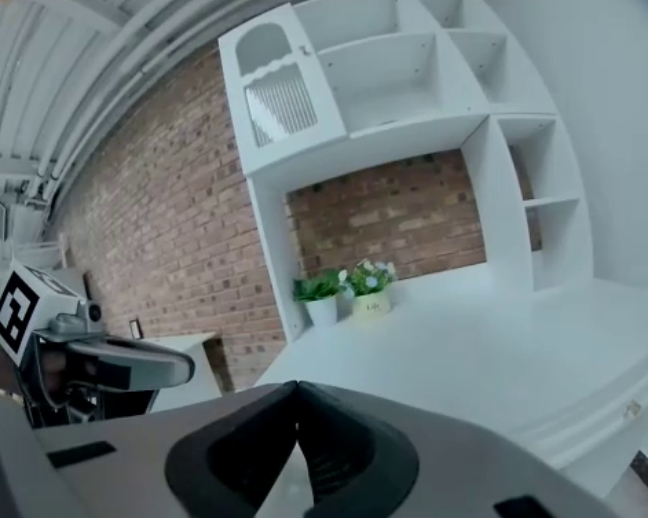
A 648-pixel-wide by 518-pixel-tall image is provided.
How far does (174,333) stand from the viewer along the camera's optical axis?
1040 millimetres

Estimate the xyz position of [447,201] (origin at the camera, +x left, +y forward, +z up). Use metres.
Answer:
(-0.491, 0.769, 0.235)

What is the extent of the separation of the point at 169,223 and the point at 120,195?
66.3 centimetres

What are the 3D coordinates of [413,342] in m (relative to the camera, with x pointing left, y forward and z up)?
(-0.204, 0.429, -0.184)

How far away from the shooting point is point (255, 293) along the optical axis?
36.60 inches

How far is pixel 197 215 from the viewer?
966 millimetres

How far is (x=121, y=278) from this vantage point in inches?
44.13

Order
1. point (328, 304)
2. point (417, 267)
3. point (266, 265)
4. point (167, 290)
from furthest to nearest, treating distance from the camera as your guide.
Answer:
point (167, 290) > point (266, 265) > point (417, 267) > point (328, 304)

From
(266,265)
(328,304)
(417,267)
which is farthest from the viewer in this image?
(266,265)

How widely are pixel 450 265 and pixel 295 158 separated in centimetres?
69.5

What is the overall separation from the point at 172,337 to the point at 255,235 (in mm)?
828

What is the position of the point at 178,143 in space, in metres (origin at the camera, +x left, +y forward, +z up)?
(0.822, 0.970, 0.700)

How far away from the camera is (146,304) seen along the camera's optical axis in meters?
1.07

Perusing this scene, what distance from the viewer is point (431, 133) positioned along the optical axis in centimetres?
55.7

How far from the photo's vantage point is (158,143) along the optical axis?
3.279 feet

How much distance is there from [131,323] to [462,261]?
6.563ft

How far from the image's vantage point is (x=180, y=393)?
0.62 metres

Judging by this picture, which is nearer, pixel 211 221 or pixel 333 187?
pixel 333 187

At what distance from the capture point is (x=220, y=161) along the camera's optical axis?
92.6cm

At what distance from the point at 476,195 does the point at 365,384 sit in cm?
73.3

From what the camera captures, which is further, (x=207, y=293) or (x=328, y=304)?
(x=207, y=293)

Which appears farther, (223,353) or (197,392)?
(223,353)

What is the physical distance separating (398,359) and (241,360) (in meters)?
0.90
